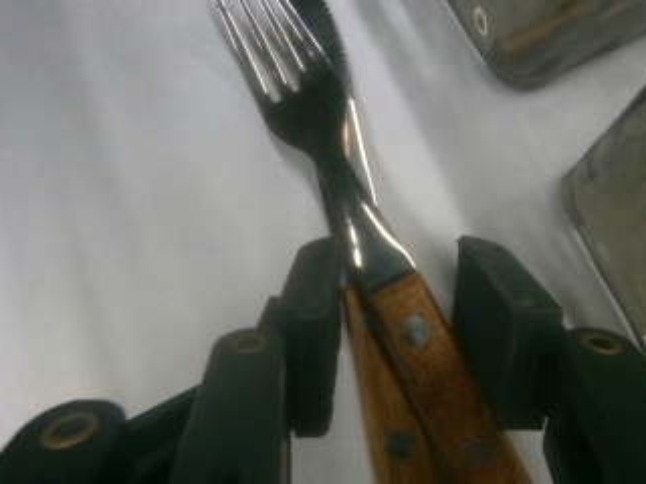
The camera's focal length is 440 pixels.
Estimate, in the real 3D scene, the distance from point (275,261) to point (366,119). Report lengths in cm. Answer in JSON. Answer: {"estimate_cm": 4.7}
Estimate, in the real 3D scene, the distance from point (400,53) to point (140,19). Report lengths in cm. Answer in JSON. Answer: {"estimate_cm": 8.5}
Estimate, in the real 3D scene, the distance from point (465,444) to point (122,432). Report lengths in cm. Answer in JSON. Answer: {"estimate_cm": 6.3}
does point (275,261) sit further than 6 centimeters away from the lens
Answer in JSON. Answer: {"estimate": true}
